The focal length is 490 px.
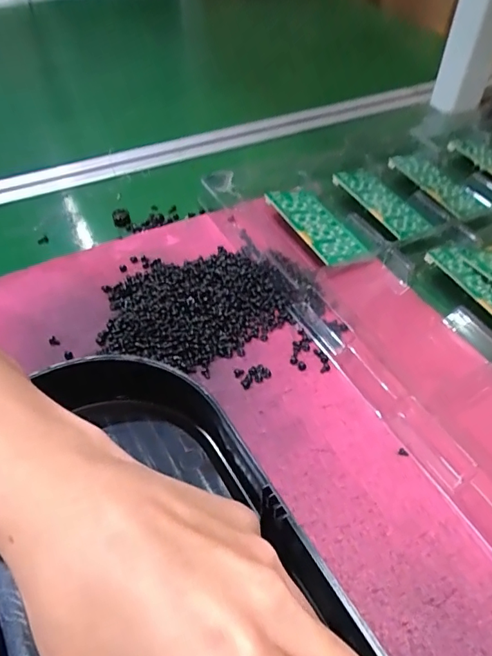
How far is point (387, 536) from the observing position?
244 millimetres

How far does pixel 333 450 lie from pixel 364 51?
4.126 ft

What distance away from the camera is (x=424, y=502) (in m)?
0.255

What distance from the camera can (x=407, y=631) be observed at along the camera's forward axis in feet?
0.714

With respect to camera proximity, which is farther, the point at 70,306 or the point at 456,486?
the point at 70,306

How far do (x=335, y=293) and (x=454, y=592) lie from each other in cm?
19.4

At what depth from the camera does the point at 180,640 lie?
0.142m

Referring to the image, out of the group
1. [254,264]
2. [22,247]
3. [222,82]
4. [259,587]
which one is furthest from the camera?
[222,82]

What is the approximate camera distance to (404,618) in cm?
22.1

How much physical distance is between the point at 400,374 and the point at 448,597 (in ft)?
0.420

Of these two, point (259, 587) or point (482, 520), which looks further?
point (482, 520)

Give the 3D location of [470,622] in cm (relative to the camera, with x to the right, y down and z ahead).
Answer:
(10.0, 13.1, 22.0)

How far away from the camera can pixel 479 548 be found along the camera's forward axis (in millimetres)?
241

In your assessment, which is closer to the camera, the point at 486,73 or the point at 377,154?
the point at 377,154

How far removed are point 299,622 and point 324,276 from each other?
0.787ft

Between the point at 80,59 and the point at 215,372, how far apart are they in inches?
13.46

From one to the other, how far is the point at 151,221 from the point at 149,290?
9.6 cm

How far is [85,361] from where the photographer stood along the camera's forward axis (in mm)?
261

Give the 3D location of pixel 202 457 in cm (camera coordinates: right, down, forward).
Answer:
(-2.3, 7.0, 26.6)

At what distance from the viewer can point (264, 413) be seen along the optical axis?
29.0 centimetres

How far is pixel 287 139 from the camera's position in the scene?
0.515 meters

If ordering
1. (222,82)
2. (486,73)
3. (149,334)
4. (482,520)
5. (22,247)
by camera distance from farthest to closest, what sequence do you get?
(222,82)
(486,73)
(22,247)
(149,334)
(482,520)

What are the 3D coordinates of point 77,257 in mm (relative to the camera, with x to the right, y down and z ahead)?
(-128, -54, 375)
